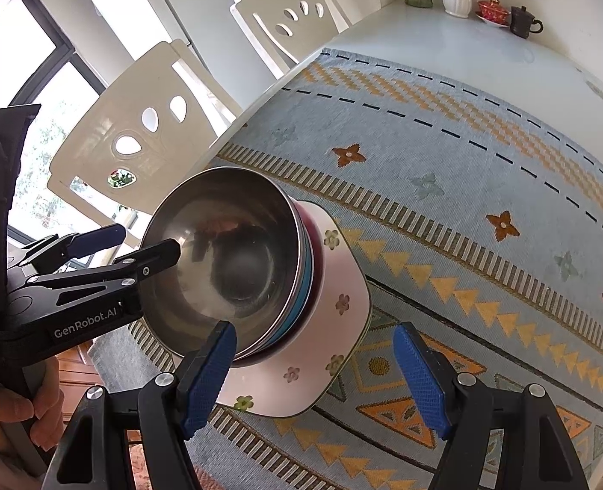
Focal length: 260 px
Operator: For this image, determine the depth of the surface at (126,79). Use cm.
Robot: That's 29.7 cm.
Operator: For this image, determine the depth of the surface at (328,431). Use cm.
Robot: That's 19.2 cm.
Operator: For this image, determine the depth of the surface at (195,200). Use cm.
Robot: That's 14.6 cm.
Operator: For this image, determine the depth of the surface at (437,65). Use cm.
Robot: That's 35.2 cm.
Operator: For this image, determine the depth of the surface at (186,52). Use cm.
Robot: That's 34.1 cm.
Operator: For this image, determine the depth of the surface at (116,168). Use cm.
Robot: That's 35.1 cm.
